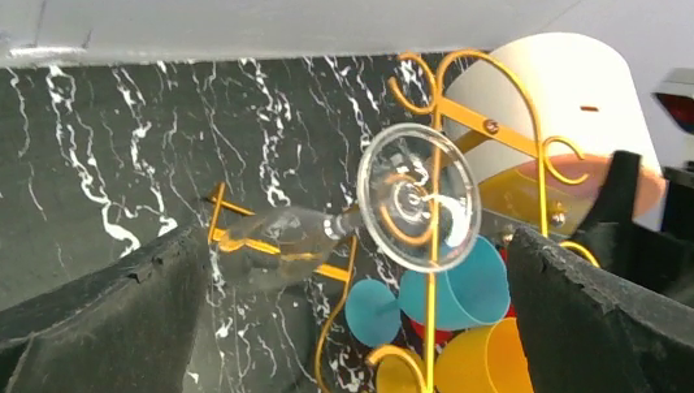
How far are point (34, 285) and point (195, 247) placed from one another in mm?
395

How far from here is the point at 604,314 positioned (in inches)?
3.38

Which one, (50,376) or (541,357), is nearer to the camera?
(50,376)

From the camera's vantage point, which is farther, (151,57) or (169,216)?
(151,57)

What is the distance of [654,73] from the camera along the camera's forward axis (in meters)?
0.839

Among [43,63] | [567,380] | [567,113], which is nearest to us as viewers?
[567,380]

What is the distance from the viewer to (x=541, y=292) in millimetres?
117

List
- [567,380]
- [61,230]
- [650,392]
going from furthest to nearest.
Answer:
[61,230]
[567,380]
[650,392]

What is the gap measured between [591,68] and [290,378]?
466 millimetres

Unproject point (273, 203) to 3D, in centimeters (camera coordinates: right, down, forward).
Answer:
(-7.9, 0.7, 61.7)

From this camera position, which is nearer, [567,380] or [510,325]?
[567,380]

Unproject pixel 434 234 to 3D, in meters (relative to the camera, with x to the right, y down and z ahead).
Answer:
(0.040, 0.017, 0.256)

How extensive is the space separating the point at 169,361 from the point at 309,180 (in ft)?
1.751

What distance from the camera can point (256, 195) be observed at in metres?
0.609

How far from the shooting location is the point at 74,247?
49.2 cm

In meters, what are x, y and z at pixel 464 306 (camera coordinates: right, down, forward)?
(0.113, 0.105, 0.542)

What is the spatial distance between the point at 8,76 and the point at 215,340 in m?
0.304

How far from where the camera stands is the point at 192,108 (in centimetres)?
60.2

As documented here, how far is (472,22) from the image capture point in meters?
0.837

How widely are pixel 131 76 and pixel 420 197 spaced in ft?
1.396

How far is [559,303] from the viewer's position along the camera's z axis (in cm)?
10.6

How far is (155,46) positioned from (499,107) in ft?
1.265

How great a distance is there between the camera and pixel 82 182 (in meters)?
0.513
